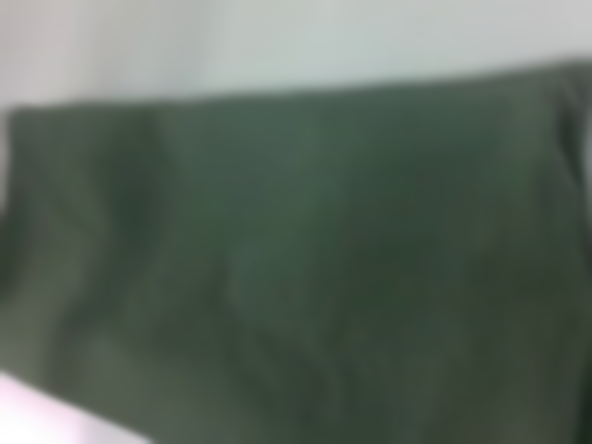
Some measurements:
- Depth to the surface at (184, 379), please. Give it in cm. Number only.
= 37.5
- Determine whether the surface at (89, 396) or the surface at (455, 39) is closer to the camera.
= surface at (455, 39)
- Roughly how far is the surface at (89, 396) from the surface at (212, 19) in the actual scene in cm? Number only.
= 30.7
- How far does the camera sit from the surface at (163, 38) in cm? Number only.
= 48.3
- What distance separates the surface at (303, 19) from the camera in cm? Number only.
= 38.2
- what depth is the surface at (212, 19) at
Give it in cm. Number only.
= 44.5
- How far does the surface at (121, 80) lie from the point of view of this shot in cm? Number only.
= 51.3
